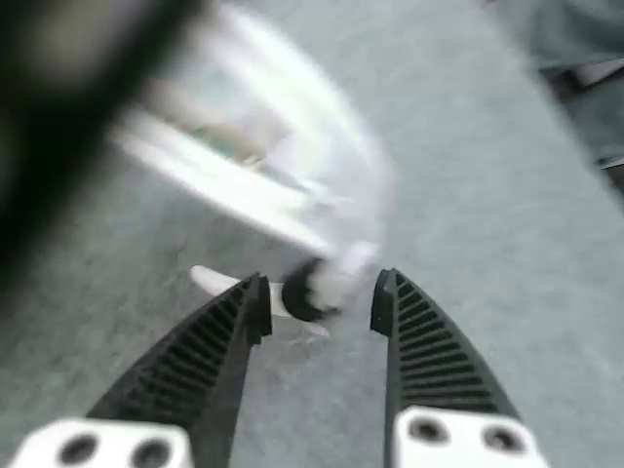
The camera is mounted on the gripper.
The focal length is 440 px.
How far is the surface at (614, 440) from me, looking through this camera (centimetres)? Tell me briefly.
Measured from the camera, the surface at (614, 440) is 39 centimetres away.
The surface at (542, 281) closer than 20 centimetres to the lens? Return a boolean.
False
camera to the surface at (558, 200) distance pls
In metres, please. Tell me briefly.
Seen from the camera, the surface at (558, 200) lies at a depth of 0.42 metres.
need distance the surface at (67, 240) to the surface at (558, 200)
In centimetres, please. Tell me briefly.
From the surface at (67, 240) to the surface at (558, 200) it is 41 centimetres.
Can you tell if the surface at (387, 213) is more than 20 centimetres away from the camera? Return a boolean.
True
